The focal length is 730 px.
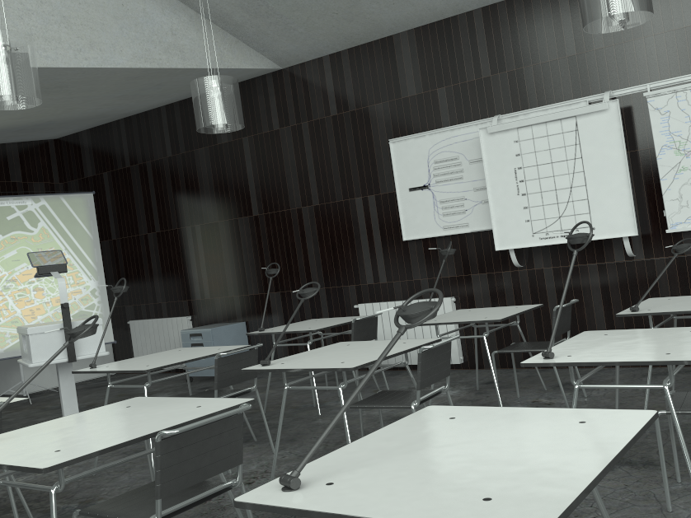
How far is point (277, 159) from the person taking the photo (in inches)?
312

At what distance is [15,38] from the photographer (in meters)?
4.08

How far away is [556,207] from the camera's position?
598cm

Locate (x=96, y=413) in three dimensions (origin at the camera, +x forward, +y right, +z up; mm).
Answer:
(2941, -992, -613)

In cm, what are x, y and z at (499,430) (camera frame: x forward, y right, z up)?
(192, 41, -45)

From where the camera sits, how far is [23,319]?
818 cm

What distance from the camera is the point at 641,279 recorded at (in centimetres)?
585

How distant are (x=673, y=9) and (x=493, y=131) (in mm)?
1659

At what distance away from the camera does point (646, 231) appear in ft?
19.0

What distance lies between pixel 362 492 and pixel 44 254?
481 cm

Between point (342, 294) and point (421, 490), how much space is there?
19.8 feet

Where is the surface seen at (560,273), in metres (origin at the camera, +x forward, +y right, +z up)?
(6.23, 1.84, -0.12)

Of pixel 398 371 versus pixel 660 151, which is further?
pixel 398 371

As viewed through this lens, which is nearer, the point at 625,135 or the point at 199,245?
the point at 625,135

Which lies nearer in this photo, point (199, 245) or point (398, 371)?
point (398, 371)

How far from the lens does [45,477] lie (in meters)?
4.68

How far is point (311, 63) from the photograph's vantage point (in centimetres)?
761

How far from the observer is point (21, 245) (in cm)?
825

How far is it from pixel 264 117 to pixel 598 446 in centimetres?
679

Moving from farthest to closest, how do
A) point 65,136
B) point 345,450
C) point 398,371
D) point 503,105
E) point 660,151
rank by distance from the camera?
1. point 65,136
2. point 398,371
3. point 503,105
4. point 660,151
5. point 345,450

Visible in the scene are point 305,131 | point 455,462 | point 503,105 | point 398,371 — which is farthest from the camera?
point 305,131

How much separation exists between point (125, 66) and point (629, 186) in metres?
4.19

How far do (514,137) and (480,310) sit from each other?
5.22ft
